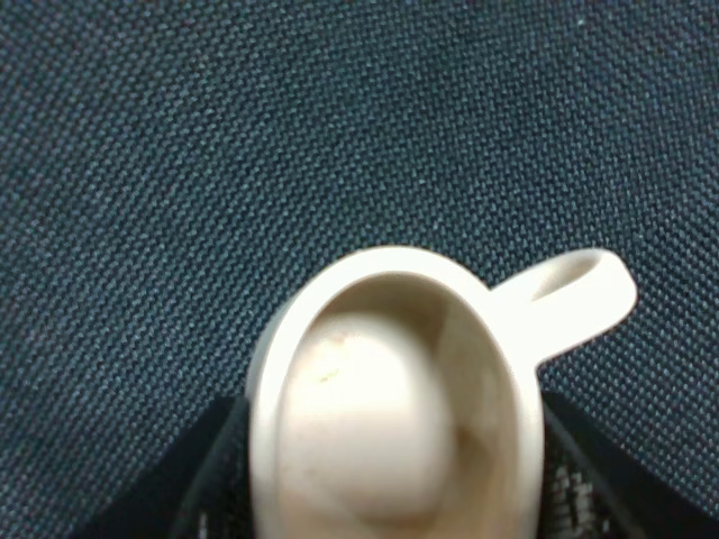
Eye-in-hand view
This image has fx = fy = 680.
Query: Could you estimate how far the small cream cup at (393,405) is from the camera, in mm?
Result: 116 mm
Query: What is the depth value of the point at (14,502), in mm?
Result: 132 mm
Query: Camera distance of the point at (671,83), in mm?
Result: 126 mm
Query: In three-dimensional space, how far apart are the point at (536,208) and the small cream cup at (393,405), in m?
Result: 0.046 m
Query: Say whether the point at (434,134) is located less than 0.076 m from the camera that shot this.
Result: no
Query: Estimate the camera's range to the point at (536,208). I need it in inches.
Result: 5.1 in
